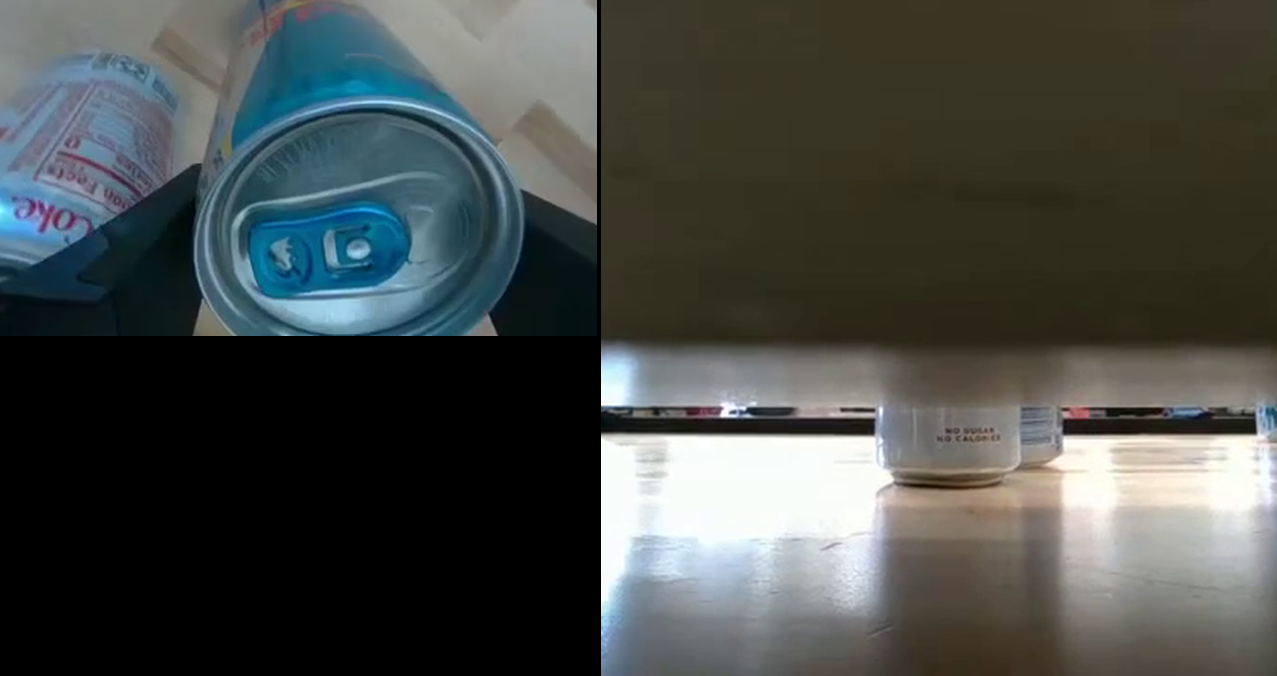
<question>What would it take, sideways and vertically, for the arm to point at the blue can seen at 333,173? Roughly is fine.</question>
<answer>0 cm to the left / 2 cm up.</answer>
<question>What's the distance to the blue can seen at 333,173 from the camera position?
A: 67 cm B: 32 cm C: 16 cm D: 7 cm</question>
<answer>D</answer>
